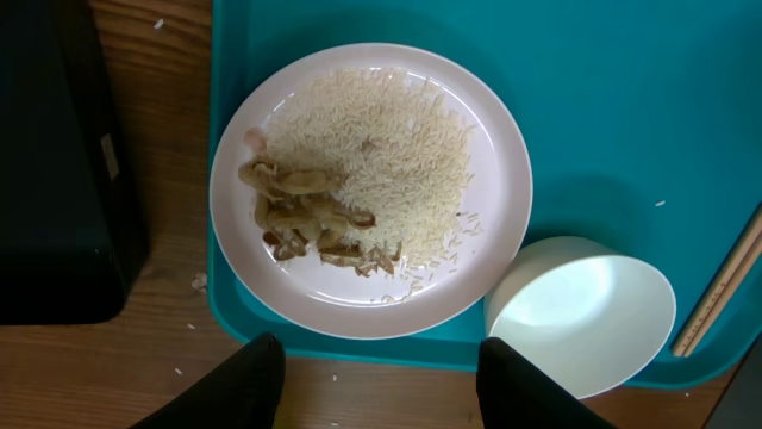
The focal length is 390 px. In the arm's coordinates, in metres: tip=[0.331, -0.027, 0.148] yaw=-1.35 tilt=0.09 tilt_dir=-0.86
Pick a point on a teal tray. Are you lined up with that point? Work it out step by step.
Teal tray: at (623, 78)
Going straight down, the gripper lands at: (362, 180)
Error right in the picture ≈ 0.152 m
Error up in the picture ≈ 0.054 m
Picture right, in the arm's axes = (cos(yaw), sin(yaw)) = (cos(-1.35), sin(-1.35)) = (0.219, -0.976)
Picture up, in the arm's axes = (-sin(yaw), cos(yaw)) = (0.976, 0.219)
Move = error right * picture right + error up * picture up = 0.152 * (0.219, -0.976) + 0.054 * (0.976, 0.219) = (0.086, -0.137) m
New position = tip + move = (0.331, -0.027) + (0.086, -0.137) = (0.417, -0.164) m
Length of the move = sqrt(0.086^2 + (-0.137)^2) = 0.162 m
Lined up (within 0.02 m)? 0.162 >= 0.02, so no
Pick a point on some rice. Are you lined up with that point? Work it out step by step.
Rice: at (363, 125)
Going straight down, the gripper lands at: (362, 180)
Error right in the picture ≈ 0.000 m
Error up in the picture ≈ 0.030 m
Picture right, in the arm's axes = (cos(yaw), sin(yaw)) = (cos(-1.35), sin(-1.35)) = (0.219, -0.976)
Picture up, in the arm's axes = (-sin(yaw), cos(yaw)) = (0.976, 0.219)
Move = error right * picture right + error up * picture up = 0.000 * (0.219, -0.976) + 0.030 * (0.976, 0.219) = (0.029, 0.007) m
New position = tip + move = (0.331, -0.027) + (0.029, 0.007) = (0.360, -0.020) m
Length of the move = sqrt(0.029^2 + 0.007^2) = 0.030 m
Lined up (within 0.02 m)? 0.030 >= 0.02, so no
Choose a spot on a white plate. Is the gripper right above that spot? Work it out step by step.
White plate: at (331, 302)
Going straight down, the gripper lands at: (362, 180)
Error right in the picture ≈ -0.023 m
Error up in the picture ≈ -0.091 m
Picture right, in the arm's axes = (cos(yaw), sin(yaw)) = (cos(-1.35), sin(-1.35)) = (0.219, -0.976)
Picture up, in the arm's axes = (-sin(yaw), cos(yaw)) = (0.976, 0.219)
Move = error right * picture right + error up * picture up = -0.023 * (0.219, -0.976) + (-0.091) * (0.976, 0.219) = (-0.094, 0.003) m
New position = tip + move = (0.331, -0.027) + (-0.094, 0.003) = (0.237, -0.024) m
Length of the move = sqrt((-0.094)^2 + 0.003^2) = 0.094 m
Lined up (within 0.02 m)? 0.094 >= 0.02, so no
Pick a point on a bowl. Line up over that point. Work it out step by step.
Bowl: at (580, 303)
Going straight down, the gripper lands at: (362, 180)
Error right in the picture ≈ 0.160 m
Error up in the picture ≈ -0.104 m
Picture right, in the arm's axes = (cos(yaw), sin(yaw)) = (cos(-1.35), sin(-1.35)) = (0.219, -0.976)
Picture up, in the arm's axes = (-sin(yaw), cos(yaw)) = (0.976, 0.219)
Move = error right * picture right + error up * picture up = 0.160 * (0.219, -0.976) + (-0.104) * (0.976, 0.219) = (-0.066, -0.179) m
New position = tip + move = (0.331, -0.027) + (-0.066, -0.179) = (0.265, -0.206) m
Length of the move = sqrt((-0.066)^2 + (-0.179)^2) = 0.191 m
Lined up to begin with (within 0.02 m)? 0.191 >= 0.02, so no
